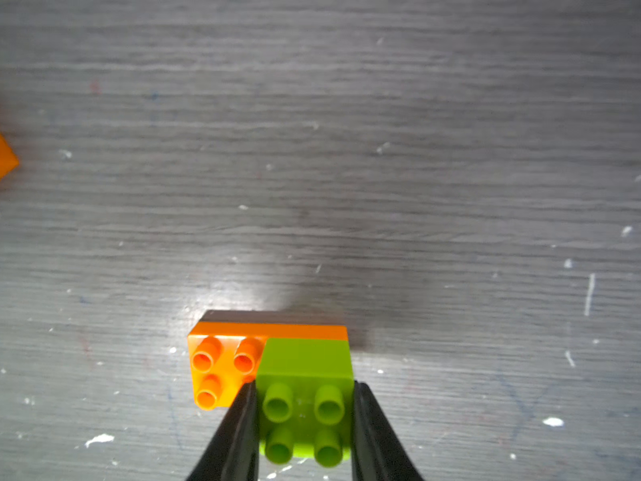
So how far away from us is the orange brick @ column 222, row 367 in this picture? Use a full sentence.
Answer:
The camera is separated from the orange brick @ column 222, row 367 by 4.1 in.
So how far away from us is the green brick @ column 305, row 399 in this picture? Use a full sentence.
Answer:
The camera is separated from the green brick @ column 305, row 399 by 3.4 in.
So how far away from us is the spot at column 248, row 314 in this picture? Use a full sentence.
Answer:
The camera is separated from the spot at column 248, row 314 by 4.4 in.
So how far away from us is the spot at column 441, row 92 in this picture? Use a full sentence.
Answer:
The camera is separated from the spot at column 441, row 92 by 3.6 in.
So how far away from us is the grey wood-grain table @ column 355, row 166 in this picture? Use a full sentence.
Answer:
The camera is separated from the grey wood-grain table @ column 355, row 166 by 3.8 in.
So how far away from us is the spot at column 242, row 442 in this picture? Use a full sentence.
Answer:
The camera is separated from the spot at column 242, row 442 by 2.7 in.
